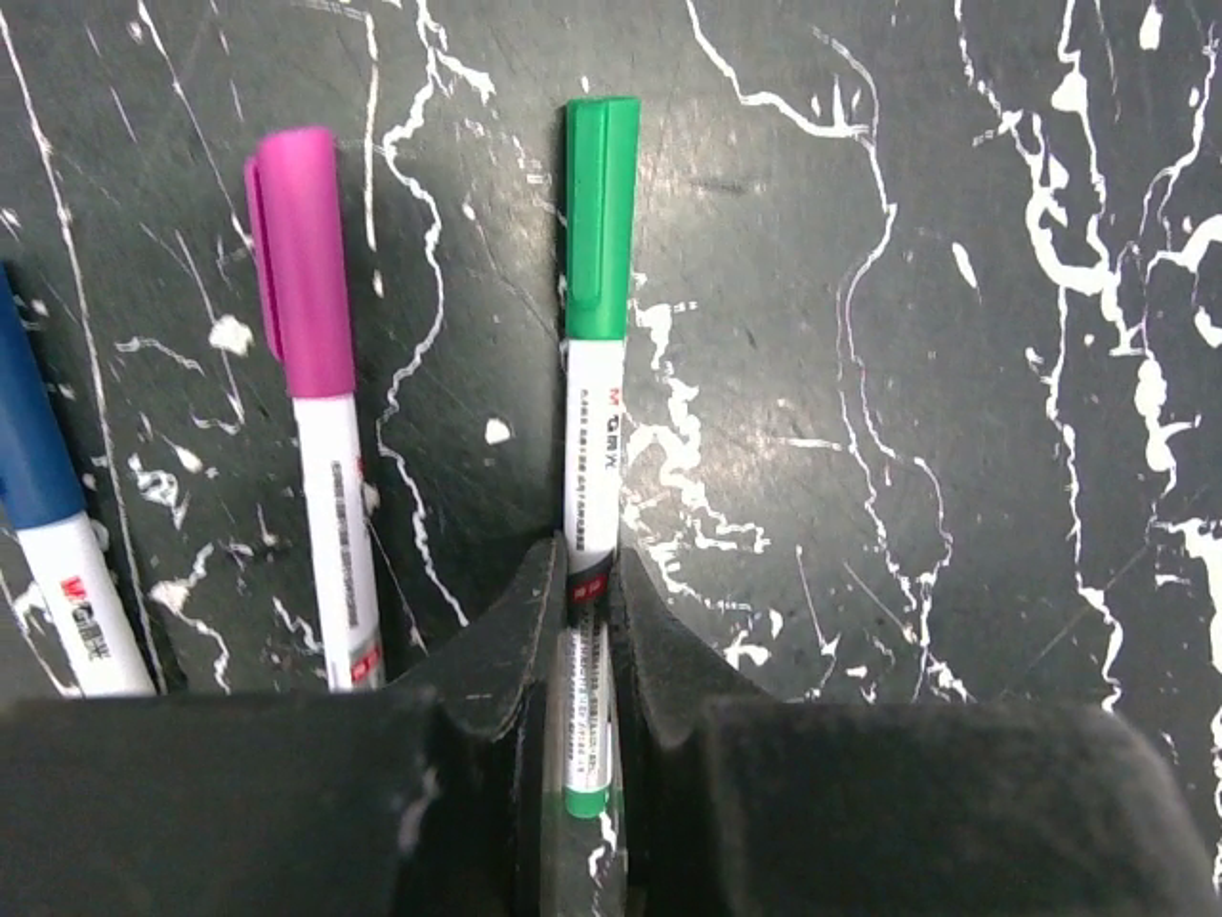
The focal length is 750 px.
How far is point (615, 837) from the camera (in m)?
0.17
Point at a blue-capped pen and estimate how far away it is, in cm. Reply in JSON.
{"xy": [41, 488], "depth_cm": 11.8}
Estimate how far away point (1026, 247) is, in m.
0.16
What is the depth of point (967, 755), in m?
0.03
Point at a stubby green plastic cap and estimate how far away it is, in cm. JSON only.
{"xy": [604, 125], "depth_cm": 11.9}
